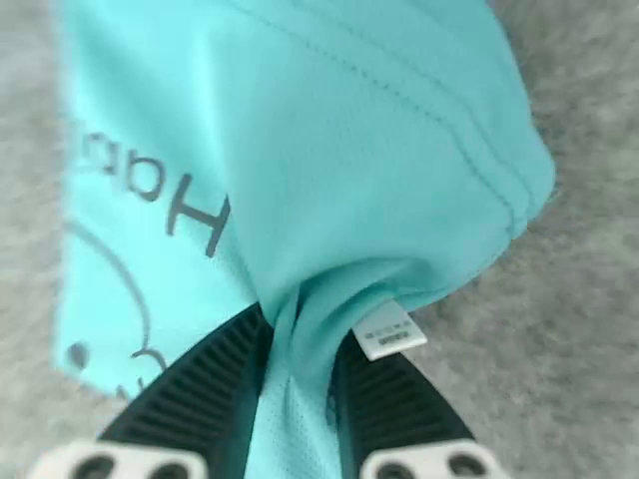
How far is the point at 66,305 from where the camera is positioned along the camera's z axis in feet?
0.582

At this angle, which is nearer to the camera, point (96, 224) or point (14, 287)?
point (96, 224)

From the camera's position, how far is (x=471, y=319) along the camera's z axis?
0.176 meters

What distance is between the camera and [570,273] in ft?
0.546

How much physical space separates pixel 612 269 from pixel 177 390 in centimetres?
15.4

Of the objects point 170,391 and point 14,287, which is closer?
point 170,391

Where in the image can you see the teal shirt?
(329, 161)

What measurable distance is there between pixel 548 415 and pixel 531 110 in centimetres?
12.7

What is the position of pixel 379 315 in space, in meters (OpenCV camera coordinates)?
(0.013, 0.020, 0.119)

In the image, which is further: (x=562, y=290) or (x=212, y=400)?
(x=562, y=290)

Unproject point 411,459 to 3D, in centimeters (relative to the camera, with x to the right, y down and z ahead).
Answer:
(1.4, 3.7, 7.6)

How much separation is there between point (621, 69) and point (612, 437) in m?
0.150

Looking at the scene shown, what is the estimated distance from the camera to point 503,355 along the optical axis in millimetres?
181

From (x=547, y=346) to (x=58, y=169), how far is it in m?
0.197

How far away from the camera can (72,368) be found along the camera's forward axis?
7.73 inches

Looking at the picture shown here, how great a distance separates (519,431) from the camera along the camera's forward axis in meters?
0.194

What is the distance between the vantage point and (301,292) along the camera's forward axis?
0.127 metres

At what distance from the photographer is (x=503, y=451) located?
0.651 ft
